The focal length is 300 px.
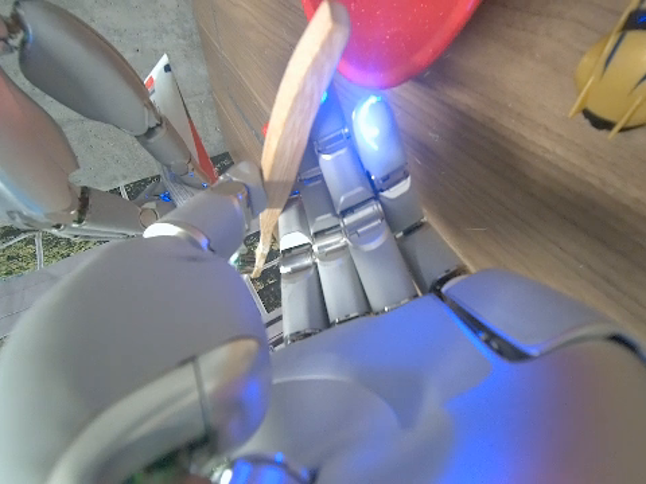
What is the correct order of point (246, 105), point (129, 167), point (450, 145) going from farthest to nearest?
point (129, 167) > point (246, 105) > point (450, 145)

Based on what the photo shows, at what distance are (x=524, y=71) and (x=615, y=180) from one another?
6.0cm

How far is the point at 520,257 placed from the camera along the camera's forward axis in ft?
0.553

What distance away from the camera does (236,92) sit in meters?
0.651

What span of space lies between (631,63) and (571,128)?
0.116ft

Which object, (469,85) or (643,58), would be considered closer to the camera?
(643,58)

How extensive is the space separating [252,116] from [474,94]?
0.507 m

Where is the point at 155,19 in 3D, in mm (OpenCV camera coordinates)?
(-398, -488, 757)

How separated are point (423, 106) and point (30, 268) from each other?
3.047 ft

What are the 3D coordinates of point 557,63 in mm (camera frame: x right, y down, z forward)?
(100, -70, 125)

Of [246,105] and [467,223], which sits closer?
[467,223]

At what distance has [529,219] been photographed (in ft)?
0.513

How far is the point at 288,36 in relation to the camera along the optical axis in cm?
35.0

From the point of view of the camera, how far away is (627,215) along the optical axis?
0.118m

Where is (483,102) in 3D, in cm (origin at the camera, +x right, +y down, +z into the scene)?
(8.8, -6.9, 16.0)

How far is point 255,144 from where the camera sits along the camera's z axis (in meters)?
0.652

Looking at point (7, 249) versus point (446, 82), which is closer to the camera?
point (446, 82)

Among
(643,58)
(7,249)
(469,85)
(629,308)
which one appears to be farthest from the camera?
(7,249)

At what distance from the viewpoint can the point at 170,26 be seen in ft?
2.549

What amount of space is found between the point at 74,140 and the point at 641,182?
3.540 feet

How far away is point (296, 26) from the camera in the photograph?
326 mm

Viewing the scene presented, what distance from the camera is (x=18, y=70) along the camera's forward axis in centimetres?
71.3

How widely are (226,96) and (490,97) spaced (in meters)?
0.709
